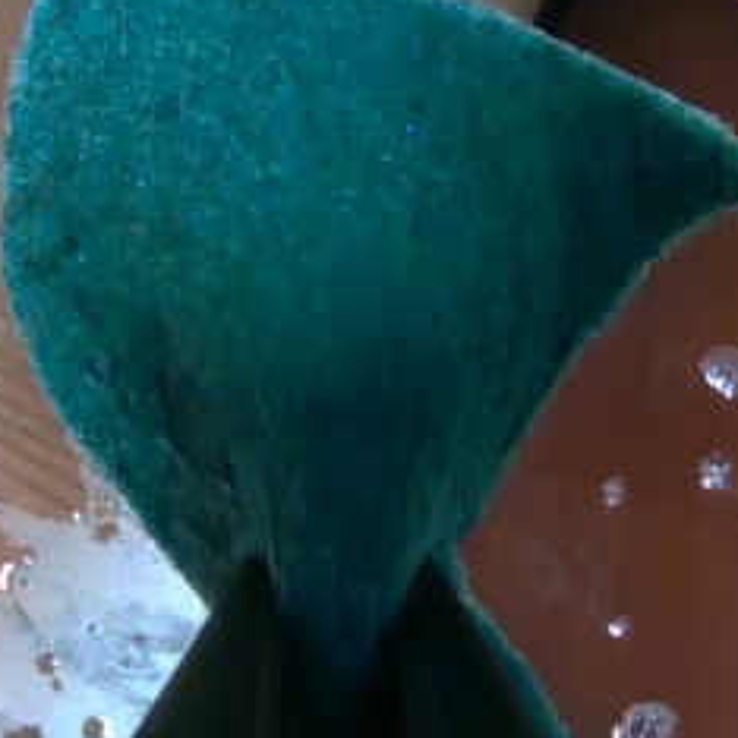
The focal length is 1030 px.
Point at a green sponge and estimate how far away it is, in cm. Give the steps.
Location: (348, 197)
Opposite edges: (95, 454), (472, 5)
Size in the image = sqrt((472 - 95)**2 + (454 - 5)**2) = 586 px
Physical size ~ 5.4 cm
Depth = focal length * physical size / size in the image = 1030 * 5.4 / 586 = 9.5 cm
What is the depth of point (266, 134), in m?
0.091
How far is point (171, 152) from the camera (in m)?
0.092
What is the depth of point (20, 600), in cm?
33.7
